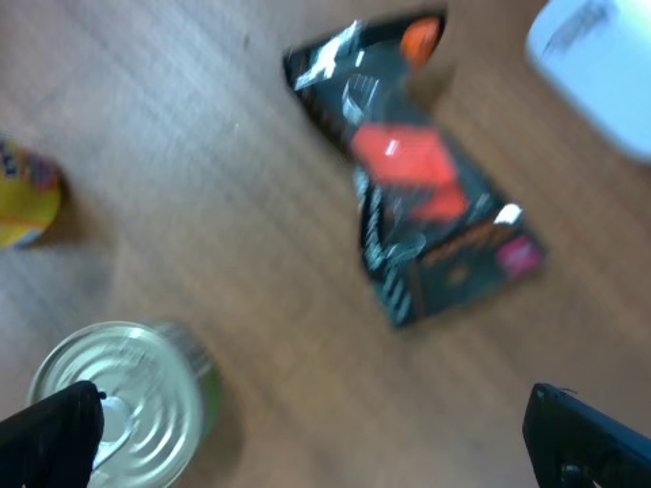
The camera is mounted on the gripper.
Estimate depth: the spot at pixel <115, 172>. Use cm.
22.1 centimeters
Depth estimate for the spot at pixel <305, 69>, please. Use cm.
19.8 centimeters
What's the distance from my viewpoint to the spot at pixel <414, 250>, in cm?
20.4 centimeters
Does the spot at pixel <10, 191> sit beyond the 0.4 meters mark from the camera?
no
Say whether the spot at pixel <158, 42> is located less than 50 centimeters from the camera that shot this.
yes
